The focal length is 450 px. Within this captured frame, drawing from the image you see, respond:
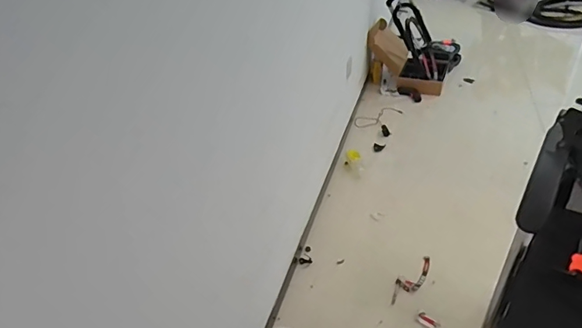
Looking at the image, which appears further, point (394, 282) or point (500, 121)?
point (500, 121)

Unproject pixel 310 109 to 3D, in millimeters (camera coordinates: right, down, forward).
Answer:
(74, -203, 1699)

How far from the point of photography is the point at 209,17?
103.1cm

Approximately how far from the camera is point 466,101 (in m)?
2.401

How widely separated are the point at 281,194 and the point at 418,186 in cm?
67.8

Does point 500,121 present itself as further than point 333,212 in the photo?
Yes

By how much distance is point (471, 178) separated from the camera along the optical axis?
1.793 metres

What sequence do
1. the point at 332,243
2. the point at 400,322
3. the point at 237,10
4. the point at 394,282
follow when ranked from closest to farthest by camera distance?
the point at 237,10 < the point at 400,322 < the point at 394,282 < the point at 332,243

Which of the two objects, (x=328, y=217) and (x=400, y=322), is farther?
(x=328, y=217)

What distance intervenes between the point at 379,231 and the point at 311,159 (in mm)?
369

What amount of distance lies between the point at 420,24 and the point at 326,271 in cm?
171.6

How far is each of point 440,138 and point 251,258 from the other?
4.248 feet

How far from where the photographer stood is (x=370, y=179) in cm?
189.3

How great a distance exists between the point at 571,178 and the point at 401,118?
1.402m

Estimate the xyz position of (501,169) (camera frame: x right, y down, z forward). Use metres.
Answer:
(0.838, 0.024, 1.795)

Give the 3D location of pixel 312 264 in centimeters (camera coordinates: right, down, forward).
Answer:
(7.2, 33.0, 147.7)

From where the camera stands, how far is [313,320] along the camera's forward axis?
1.264 metres

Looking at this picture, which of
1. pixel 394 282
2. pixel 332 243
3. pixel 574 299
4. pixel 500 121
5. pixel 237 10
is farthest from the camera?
pixel 500 121

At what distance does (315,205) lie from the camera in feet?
5.571

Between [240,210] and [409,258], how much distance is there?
0.671m

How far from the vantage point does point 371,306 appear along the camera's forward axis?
132.8cm

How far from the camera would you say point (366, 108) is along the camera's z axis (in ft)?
8.127

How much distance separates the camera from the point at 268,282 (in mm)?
1228
